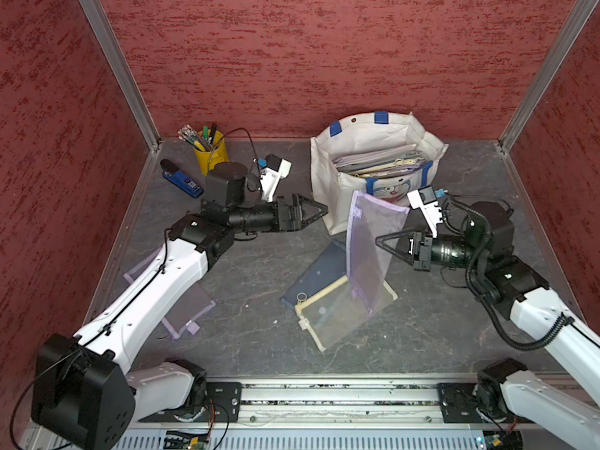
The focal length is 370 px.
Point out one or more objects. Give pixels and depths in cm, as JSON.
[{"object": "pens in cup", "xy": [202, 141], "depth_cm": 105.0}, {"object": "blue stapler", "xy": [170, 171], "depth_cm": 109.1}]
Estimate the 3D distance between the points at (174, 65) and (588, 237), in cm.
117.2
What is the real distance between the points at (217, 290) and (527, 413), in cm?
67.4
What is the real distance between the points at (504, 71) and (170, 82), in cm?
97.7
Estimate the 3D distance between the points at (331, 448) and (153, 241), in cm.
64.6
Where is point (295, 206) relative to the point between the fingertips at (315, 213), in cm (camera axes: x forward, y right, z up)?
-9.2, -3.5, 2.1
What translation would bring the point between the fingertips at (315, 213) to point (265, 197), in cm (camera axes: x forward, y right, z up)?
-4.8, -9.4, 3.4
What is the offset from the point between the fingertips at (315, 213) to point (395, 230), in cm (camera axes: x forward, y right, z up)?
-4.8, 14.8, -2.8
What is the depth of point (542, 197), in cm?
109.1
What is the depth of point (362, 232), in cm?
73.8
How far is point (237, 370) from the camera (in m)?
0.796
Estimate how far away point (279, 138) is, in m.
1.264
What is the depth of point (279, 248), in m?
0.982
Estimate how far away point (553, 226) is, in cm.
104.2
